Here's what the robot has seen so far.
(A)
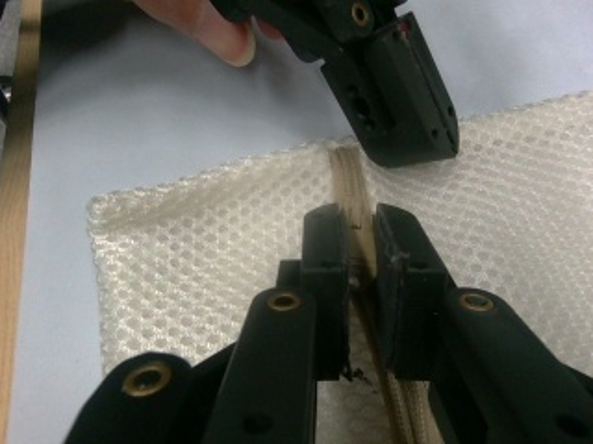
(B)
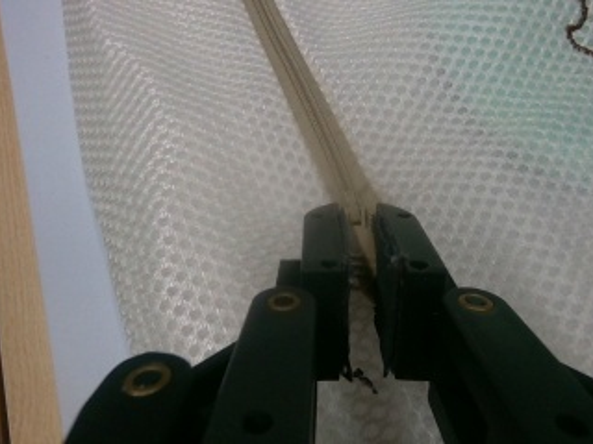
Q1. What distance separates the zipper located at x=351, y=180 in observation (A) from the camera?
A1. That's 0.111m.

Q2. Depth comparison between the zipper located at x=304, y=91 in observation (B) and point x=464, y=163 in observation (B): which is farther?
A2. The farther one is the zipper located at x=304, y=91 in observation (B).

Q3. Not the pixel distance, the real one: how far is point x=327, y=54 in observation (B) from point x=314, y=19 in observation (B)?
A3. It's about 0.029m.

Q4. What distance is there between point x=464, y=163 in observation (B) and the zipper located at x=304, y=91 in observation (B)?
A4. I'd say 0.056m.

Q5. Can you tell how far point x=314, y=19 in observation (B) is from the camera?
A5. Around 0.162m.

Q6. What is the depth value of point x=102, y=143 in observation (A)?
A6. I'd estimate 0.147m.

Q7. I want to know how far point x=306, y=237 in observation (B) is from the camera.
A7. Around 0.087m.

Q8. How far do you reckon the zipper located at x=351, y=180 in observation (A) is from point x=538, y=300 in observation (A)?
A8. ~0.060m

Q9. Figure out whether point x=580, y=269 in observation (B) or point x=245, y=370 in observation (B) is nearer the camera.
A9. Point x=245, y=370 in observation (B) is the nearer one.

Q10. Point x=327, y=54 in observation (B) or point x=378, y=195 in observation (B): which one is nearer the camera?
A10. Pretty sure it's point x=378, y=195 in observation (B).

